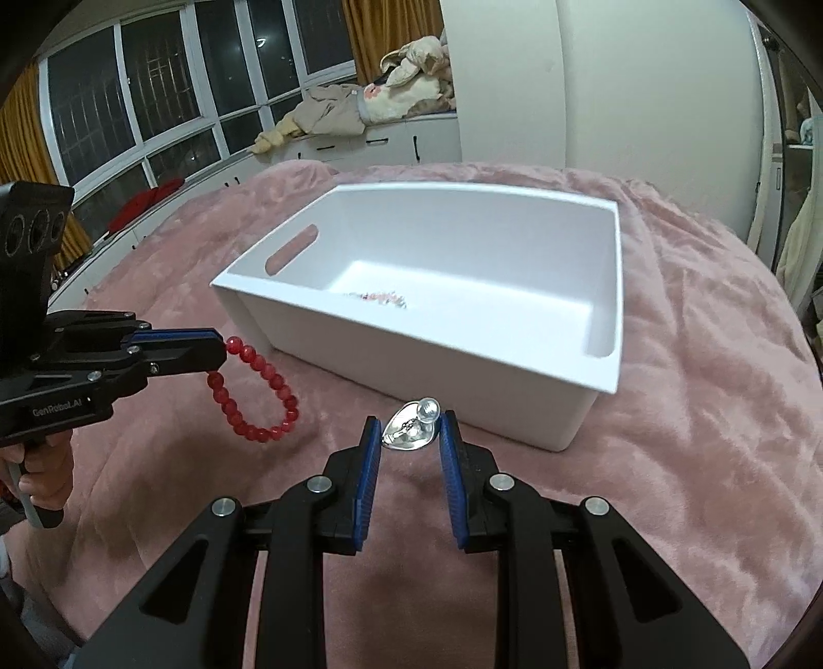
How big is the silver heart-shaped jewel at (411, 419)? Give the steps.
Actual size ≈ 1.9 cm
Endpoints: (411, 402), (411, 450)
Size in the image = 450 − 402 = 48 px
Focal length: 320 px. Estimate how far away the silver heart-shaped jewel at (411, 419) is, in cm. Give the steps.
Distance = focal length × actual size ÷ size in the image = 320 × 1.9 ÷ 48 = 12.7 cm
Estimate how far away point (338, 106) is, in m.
1.320
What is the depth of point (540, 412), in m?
0.151
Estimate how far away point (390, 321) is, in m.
0.146
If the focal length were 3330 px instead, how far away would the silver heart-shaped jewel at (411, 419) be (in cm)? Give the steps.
Distance = focal length × actual size ÷ size in the image = 3330 × 1.9 ÷ 48 = 131.8 cm
